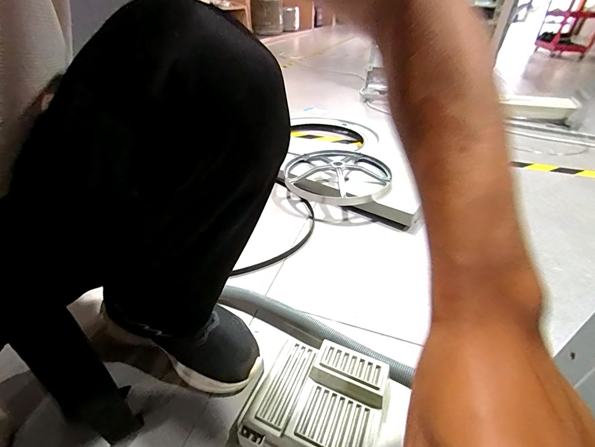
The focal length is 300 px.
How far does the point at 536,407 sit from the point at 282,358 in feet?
1.082

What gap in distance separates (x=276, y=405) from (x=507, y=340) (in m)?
0.297

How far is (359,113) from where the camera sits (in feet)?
4.925

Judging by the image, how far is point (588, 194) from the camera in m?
0.851

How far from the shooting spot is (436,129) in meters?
0.171

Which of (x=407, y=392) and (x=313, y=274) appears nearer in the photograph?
(x=407, y=392)

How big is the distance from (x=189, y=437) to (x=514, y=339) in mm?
377

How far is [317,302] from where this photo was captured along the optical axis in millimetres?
761

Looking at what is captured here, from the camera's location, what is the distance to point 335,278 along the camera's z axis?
0.760 meters

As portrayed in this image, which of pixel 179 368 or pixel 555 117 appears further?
pixel 555 117

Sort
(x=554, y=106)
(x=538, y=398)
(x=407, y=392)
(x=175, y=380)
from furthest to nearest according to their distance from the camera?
1. (x=554, y=106)
2. (x=175, y=380)
3. (x=407, y=392)
4. (x=538, y=398)

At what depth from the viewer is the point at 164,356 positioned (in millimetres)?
437

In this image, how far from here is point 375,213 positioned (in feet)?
2.350

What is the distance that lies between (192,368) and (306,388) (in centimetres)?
15.1

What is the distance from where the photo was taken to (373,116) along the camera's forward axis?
4.665 feet

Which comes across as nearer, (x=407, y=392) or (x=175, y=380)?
(x=407, y=392)

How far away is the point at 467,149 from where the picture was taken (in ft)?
0.529

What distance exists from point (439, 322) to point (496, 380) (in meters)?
0.033

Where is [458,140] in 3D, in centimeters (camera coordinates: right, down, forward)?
(8.6, -4.5, 16.3)

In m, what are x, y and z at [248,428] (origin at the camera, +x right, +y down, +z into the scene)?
(-0.056, 0.235, 0.349)

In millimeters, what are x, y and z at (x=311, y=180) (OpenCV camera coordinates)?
(36, -113, 795)

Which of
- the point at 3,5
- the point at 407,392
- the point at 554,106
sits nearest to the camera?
the point at 3,5

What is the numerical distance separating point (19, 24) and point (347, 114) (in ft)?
5.017
